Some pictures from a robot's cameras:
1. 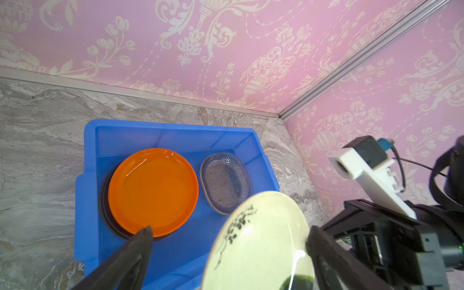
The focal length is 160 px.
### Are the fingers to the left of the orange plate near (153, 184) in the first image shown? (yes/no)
no

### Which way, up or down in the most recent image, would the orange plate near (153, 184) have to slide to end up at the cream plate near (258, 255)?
down

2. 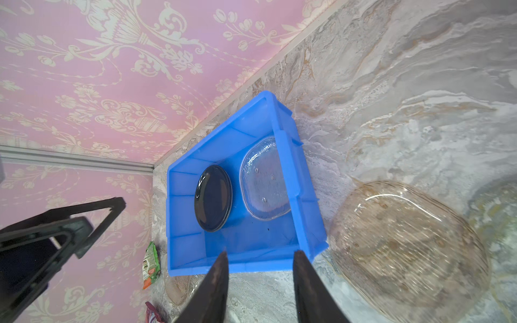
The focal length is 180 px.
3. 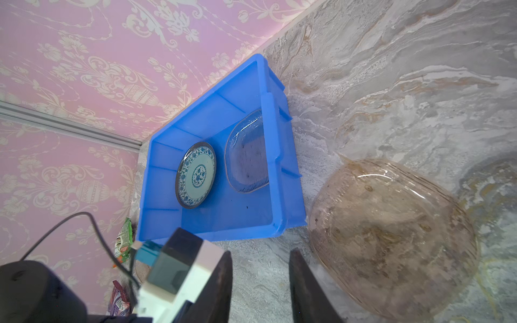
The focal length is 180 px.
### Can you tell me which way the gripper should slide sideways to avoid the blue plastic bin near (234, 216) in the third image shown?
right

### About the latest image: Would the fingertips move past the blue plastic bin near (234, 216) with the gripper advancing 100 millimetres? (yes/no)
no

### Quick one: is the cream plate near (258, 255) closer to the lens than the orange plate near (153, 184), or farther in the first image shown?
closer

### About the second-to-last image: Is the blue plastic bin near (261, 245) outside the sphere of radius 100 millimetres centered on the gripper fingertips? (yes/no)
yes

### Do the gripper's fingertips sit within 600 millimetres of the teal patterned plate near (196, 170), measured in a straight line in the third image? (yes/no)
yes

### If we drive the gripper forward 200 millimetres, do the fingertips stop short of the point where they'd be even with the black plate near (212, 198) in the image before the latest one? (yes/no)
yes

